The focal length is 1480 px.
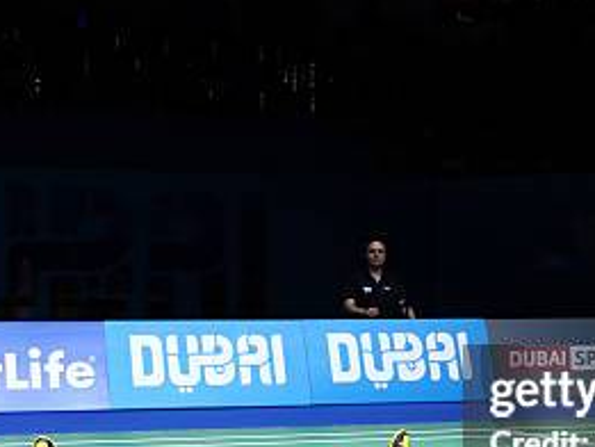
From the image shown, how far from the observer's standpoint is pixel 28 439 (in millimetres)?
15062

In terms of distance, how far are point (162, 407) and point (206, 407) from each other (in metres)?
0.50

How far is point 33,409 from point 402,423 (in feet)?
13.6

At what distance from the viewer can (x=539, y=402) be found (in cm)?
1770

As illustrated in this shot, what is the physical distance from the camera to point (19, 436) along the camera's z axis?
1528 centimetres

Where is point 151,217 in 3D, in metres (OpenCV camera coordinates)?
(-2.80, -0.11, 28.56)

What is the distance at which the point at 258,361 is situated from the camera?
1738cm

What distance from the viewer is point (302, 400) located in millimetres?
17326

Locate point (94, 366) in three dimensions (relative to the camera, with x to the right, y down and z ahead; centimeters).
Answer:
(-230, 162, 1684)

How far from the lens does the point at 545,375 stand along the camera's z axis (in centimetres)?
1789

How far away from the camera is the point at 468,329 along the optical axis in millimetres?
18411

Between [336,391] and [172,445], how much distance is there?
11.8 ft

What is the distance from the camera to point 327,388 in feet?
57.3

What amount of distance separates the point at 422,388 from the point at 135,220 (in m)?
11.7

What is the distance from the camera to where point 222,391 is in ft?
56.0

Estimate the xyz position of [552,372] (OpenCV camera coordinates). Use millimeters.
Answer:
(3114, 1822, 17952)
